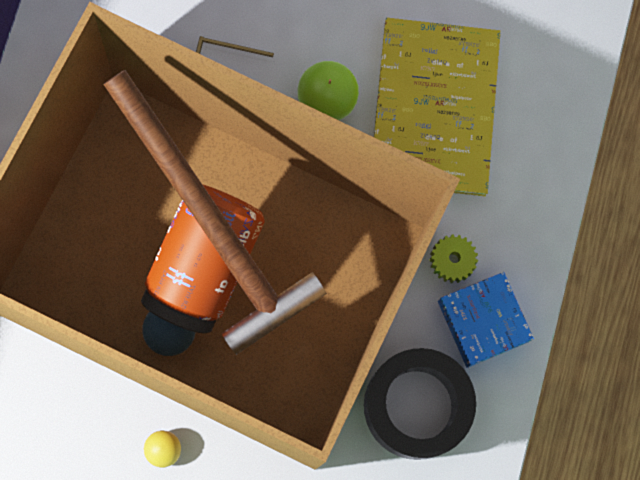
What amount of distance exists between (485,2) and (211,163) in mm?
370

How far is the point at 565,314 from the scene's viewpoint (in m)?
2.23

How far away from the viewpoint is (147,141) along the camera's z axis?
1.36m

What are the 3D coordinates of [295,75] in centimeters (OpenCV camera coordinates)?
(-2.8, -18.7, 160.0)

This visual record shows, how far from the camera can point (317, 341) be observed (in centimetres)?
153.9

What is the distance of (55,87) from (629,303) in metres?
1.17

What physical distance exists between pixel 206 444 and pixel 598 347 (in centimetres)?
90.5

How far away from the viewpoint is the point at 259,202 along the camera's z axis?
156.6 cm

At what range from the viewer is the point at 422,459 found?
1.52 meters

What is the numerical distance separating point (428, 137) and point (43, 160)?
0.43m

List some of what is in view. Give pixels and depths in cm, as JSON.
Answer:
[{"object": "hex key", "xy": [230, 46], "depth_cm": 159.8}]

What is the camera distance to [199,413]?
1.52m

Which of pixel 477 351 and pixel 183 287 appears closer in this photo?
pixel 183 287

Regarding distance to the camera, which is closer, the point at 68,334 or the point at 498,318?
the point at 68,334

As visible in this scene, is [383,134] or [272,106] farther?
[383,134]

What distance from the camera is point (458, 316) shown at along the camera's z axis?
5.006ft

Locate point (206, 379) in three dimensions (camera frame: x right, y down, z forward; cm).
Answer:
(-12.3, 15.1, 152.5)

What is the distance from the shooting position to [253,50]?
159.8 cm
